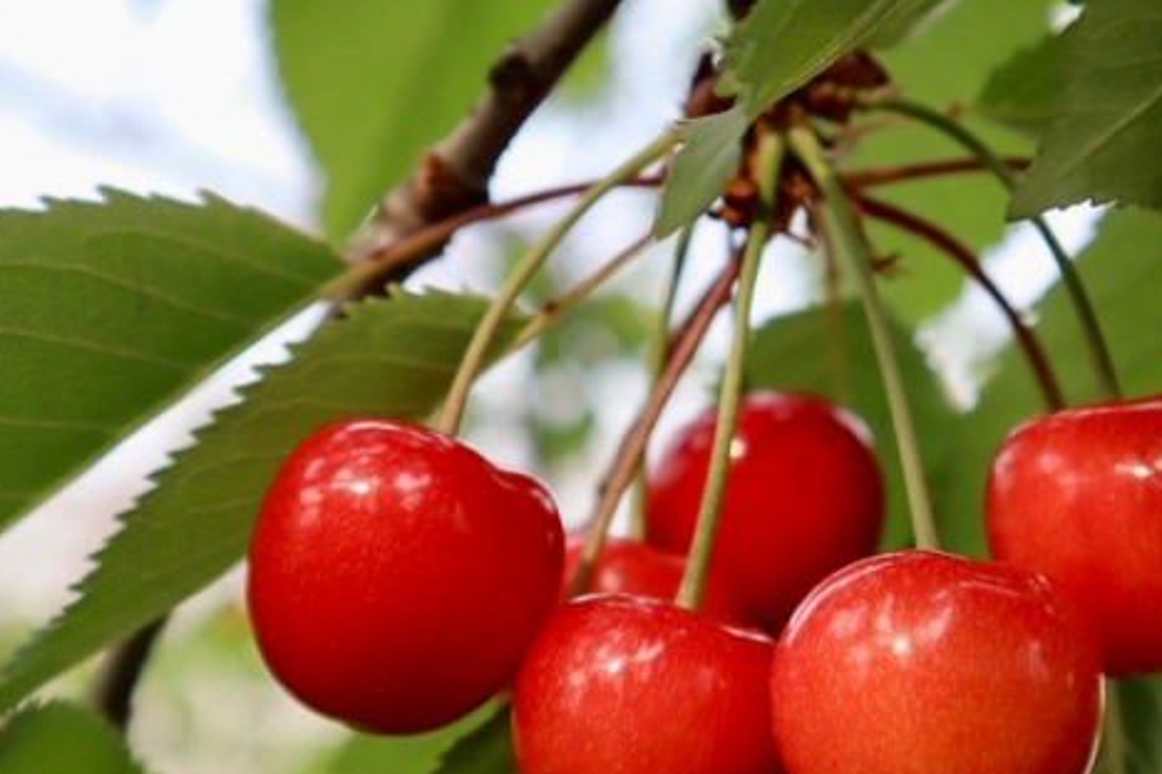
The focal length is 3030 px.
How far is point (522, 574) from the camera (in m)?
0.207
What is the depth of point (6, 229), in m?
0.210
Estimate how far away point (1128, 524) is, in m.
0.200
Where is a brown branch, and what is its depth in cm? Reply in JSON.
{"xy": [480, 147], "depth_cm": 23.9}
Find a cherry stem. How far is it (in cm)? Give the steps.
Pixel: (733, 378)
Edge pixels: (689, 606), (773, 135)
Span in pixels = sqrt((773 - 689)^2 + (606 - 135)^2) = 478 px
Real span ≈ 3.3 cm
Depth = focal length * real span / span in pixels = 3030 * 3.3 / 478 = 20.9 cm
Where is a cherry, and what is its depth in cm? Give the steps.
Pixel: (937, 708)
Edge pixels: (775, 661), (1093, 752)
Span in pixels = sqrt((1093 - 775)^2 + (752 - 661)^2) = 331 px
Real span ≈ 2.0 cm
Depth = focal length * real span / span in pixels = 3030 * 2.0 / 331 = 18.3 cm
